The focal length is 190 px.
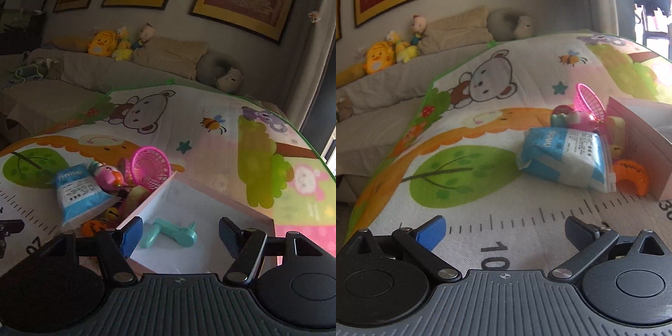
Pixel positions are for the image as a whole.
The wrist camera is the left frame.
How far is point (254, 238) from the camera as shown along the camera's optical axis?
0.262ft

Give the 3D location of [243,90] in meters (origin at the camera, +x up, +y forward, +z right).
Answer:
(0.542, 1.187, 0.513)

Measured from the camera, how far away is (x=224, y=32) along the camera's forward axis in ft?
3.580

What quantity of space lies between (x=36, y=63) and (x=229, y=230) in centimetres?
192.3

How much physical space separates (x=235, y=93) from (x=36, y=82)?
150.2 cm

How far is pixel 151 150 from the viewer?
345mm

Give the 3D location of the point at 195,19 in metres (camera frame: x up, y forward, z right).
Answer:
(1.121, 1.119, 0.183)

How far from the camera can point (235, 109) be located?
1.914ft

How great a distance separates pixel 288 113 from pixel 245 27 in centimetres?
81.4

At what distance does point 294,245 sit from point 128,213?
0.771ft

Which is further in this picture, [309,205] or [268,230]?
[309,205]

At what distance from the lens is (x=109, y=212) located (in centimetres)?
26.4

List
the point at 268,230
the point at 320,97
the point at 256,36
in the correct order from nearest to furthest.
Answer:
the point at 268,230 → the point at 320,97 → the point at 256,36

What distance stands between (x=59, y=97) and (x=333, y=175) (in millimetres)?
1355

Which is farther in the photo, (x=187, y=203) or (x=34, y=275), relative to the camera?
(x=187, y=203)

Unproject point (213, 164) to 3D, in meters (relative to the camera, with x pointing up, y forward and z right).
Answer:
(0.011, 0.498, 0.119)

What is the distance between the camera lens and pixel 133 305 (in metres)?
0.043

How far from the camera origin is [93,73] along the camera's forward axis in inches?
51.52

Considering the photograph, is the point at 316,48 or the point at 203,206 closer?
the point at 203,206

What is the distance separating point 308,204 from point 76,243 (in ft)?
1.563

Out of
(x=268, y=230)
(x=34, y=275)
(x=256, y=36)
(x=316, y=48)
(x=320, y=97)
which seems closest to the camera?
(x=34, y=275)

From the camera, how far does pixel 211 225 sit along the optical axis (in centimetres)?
33.6

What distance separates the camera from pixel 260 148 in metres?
0.467
